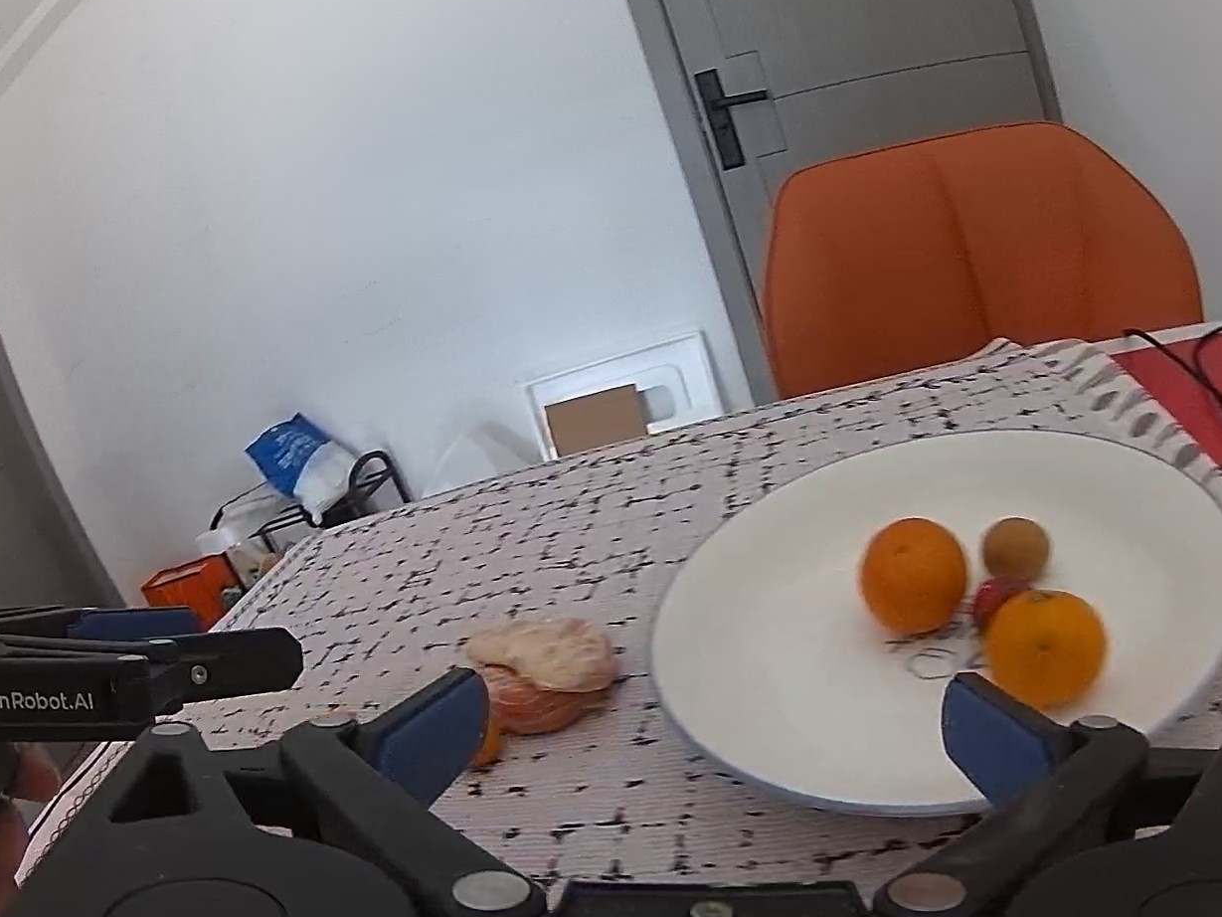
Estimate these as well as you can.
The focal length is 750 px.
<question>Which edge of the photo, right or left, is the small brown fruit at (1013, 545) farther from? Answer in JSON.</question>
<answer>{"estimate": "left"}</answer>
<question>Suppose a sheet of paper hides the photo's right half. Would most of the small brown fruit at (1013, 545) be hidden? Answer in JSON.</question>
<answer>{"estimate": "yes"}</answer>
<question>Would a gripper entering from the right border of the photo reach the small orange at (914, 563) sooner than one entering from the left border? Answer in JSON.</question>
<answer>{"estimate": "yes"}</answer>
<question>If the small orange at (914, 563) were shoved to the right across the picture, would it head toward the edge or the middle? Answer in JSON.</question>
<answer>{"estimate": "the edge"}</answer>
